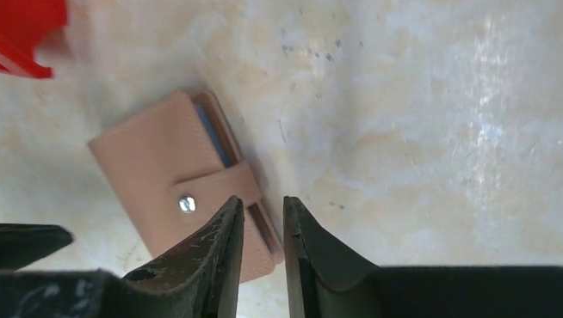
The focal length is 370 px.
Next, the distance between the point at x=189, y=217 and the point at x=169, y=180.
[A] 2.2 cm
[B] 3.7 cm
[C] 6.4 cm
[A]

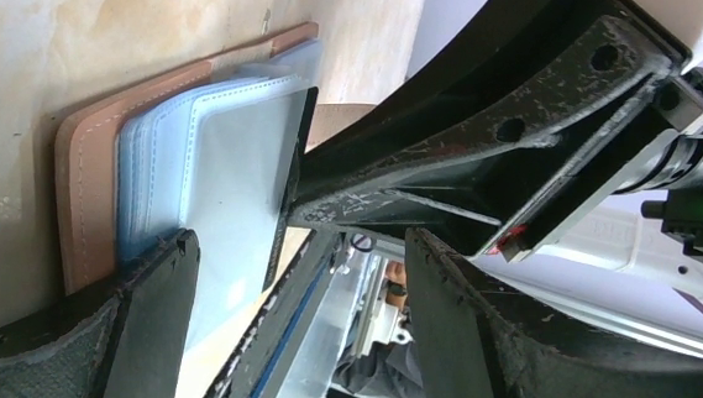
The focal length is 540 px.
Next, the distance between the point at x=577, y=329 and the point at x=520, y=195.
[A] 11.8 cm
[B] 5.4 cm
[A]

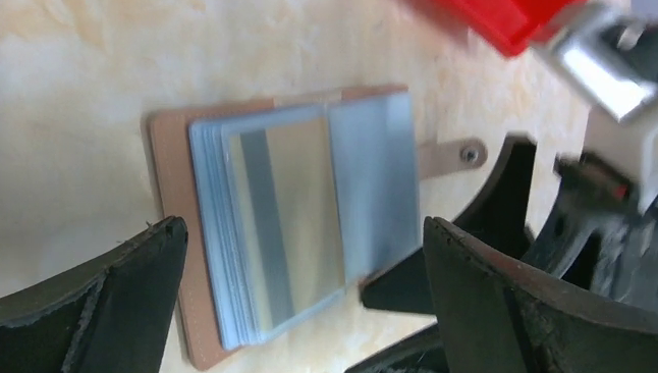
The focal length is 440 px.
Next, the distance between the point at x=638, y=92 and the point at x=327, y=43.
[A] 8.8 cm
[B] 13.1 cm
[B]

